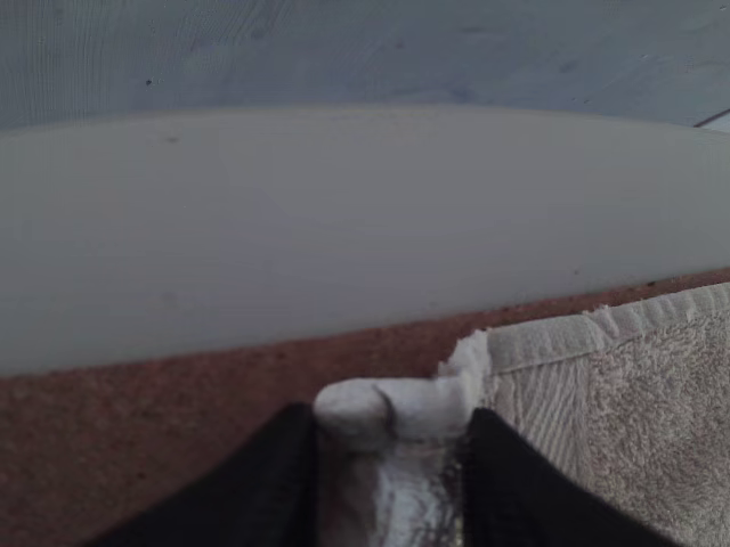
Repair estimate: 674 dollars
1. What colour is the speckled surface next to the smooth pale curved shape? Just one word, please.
Brown
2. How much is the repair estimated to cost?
The repair is estimated to cost 674 dollars.
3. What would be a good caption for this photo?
A dark gripper at the corner of a pale terry cloth.
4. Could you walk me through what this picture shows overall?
Two dark gripper fingers reach in from the bottom, with the corner of a pale, textured cloth between them. Behind the cloth is a reddish-brown speckled surface, and beyond that a smooth, pale curved shape. A bluish-grey area fills the top of the view.
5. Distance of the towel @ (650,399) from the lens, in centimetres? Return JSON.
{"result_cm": 14.0}
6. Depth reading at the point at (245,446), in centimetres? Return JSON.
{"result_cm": 7.8}
